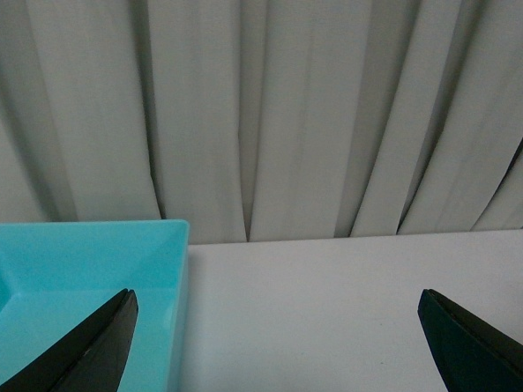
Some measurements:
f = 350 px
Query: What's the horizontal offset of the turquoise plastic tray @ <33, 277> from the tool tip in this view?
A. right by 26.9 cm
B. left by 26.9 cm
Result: B
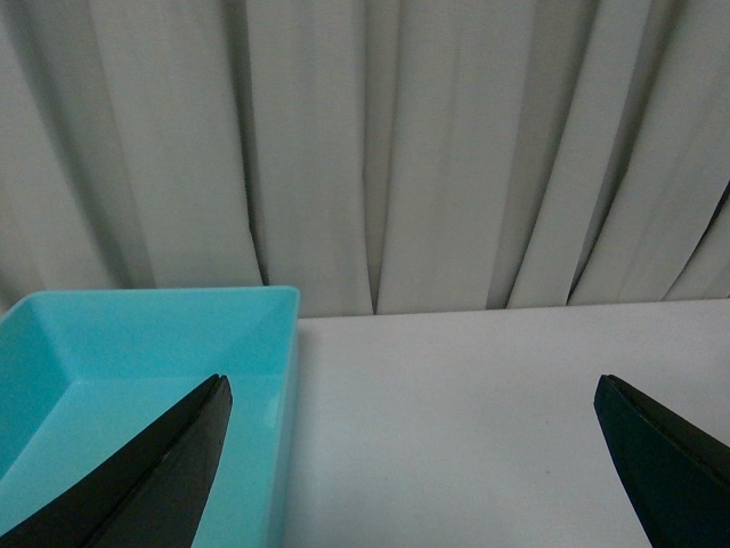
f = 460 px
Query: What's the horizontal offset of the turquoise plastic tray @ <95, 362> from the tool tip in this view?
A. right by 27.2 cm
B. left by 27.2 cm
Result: B
